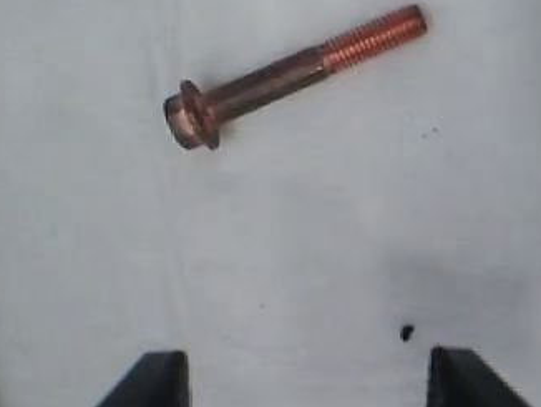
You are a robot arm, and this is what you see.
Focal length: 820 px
**Question:** Say the depth of the spot at (420, 392).
**Answer:** ~0.223 m.

**Question:** What's the z-distance of the bolt @ (294, 77) from the camera?
**Answer:** ~0.233 m.

**Question:** What distance separates the spot at (231, 321) from the camera?
**Answer:** ~0.238 m.

**Question:** Range to the spot at (208, 286)?
**Answer:** ~0.241 m.

**Question:** Kindly provide the distance between the spot at (311, 291) and the bolt @ (294, 77).
**Answer:** ~0.061 m.

**Question:** How far off is the spot at (241, 165) from whoever took this picture?
**Answer:** ~0.242 m.

**Question:** Not the pixel distance, the real one: how far is the spot at (191, 155) from the spot at (199, 333)?
**Answer:** ~0.053 m.

**Question:** For this image, determine the depth of the spot at (311, 291).
**Answer:** ~0.233 m.

